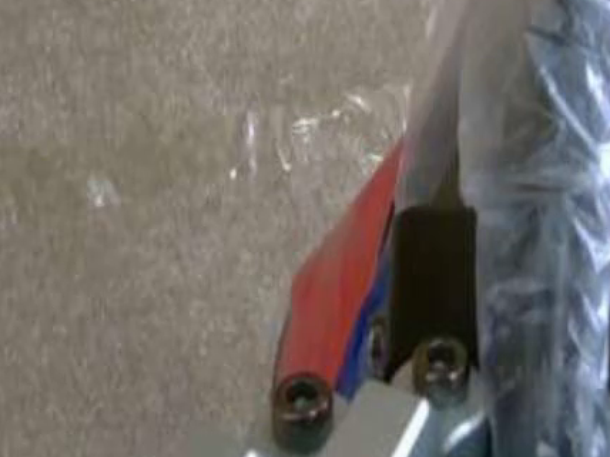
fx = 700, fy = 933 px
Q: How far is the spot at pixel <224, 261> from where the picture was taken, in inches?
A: 19.9 inches.
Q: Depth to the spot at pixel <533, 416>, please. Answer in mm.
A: 97 millimetres.
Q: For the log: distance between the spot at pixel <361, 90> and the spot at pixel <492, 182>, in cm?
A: 48.8 centimetres.
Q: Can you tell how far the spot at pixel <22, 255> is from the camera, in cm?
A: 46.3 centimetres.
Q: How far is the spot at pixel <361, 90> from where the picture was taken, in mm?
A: 593 millimetres.
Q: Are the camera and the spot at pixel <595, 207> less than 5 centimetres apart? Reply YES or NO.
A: NO.
